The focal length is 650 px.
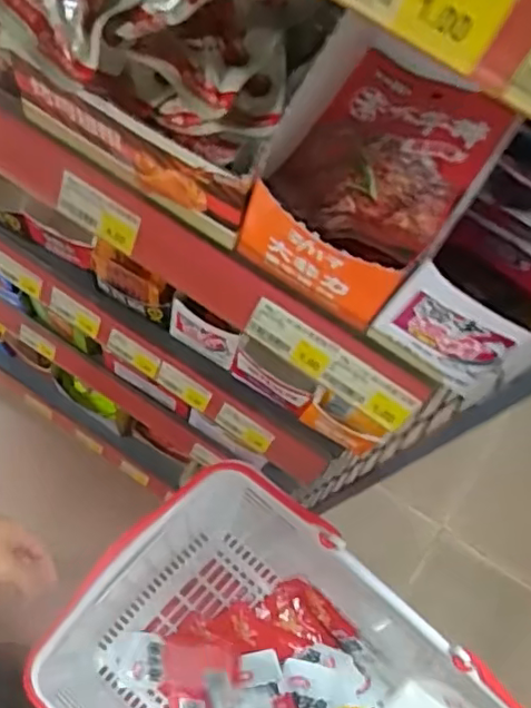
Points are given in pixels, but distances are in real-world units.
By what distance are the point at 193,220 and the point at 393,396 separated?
6.45 inches

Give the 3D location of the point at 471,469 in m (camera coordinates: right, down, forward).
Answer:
(0.419, 0.250, 1.425)

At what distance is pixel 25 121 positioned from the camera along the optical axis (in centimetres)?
43.3

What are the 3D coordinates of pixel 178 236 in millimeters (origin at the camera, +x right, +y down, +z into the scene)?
(-57, -71, 430)

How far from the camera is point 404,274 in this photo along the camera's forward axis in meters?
0.355

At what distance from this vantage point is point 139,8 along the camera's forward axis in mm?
358

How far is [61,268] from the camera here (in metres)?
0.668

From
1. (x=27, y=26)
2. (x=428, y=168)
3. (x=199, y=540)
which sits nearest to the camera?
(x=27, y=26)

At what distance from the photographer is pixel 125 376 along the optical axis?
87.9cm

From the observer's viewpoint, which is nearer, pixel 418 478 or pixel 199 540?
pixel 199 540

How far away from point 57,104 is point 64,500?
1.052m

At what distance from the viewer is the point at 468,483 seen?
142.9 centimetres

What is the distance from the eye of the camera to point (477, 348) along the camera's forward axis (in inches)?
14.40

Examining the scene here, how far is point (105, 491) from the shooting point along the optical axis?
1294mm

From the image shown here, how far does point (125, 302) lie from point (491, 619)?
119.7 cm

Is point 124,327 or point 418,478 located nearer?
point 124,327

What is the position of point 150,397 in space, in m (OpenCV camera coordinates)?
(-0.157, 0.061, 0.876)

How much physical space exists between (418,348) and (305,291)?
2.88 inches

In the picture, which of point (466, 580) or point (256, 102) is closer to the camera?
point (256, 102)

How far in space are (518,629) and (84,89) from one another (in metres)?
1.434

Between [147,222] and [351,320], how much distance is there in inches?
5.66

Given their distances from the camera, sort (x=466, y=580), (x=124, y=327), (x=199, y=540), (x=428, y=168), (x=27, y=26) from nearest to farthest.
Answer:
(x=27, y=26), (x=428, y=168), (x=124, y=327), (x=199, y=540), (x=466, y=580)

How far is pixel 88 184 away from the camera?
435 mm
